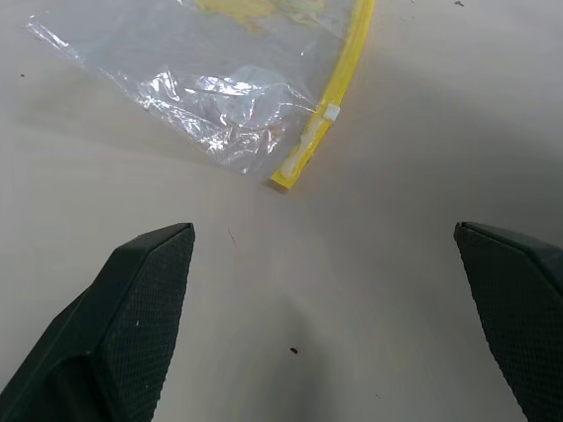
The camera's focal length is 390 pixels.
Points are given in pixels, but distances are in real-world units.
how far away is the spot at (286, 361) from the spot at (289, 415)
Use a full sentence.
The straight-line distance between the spot at (289, 415) and the spot at (286, 361) is 1.6 centimetres.
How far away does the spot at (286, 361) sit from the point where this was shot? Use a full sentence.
The estimated depth of the spot at (286, 361) from the camera is 12.6 centimetres.
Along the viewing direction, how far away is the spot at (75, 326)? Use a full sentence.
Seen from the camera, the spot at (75, 326) lies at a depth of 6.0 centimetres.
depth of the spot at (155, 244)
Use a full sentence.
The estimated depth of the spot at (155, 244) from the camera is 7.9 centimetres.
